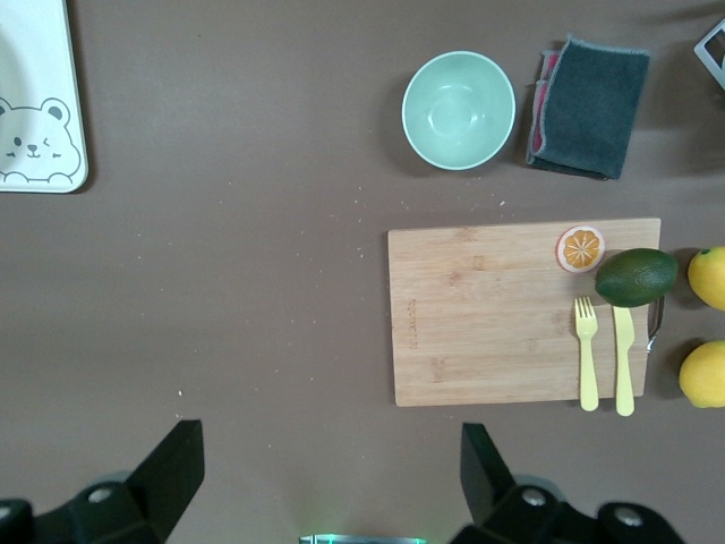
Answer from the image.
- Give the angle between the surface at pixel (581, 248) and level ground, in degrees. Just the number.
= 2
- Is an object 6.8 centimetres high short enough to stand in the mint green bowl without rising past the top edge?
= No.
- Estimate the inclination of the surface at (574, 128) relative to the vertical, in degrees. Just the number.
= 76
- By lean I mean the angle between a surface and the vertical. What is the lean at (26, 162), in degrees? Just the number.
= 89
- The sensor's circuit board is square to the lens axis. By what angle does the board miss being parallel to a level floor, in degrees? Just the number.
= 13
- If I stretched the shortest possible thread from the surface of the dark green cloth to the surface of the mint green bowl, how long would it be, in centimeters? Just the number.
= 3.0
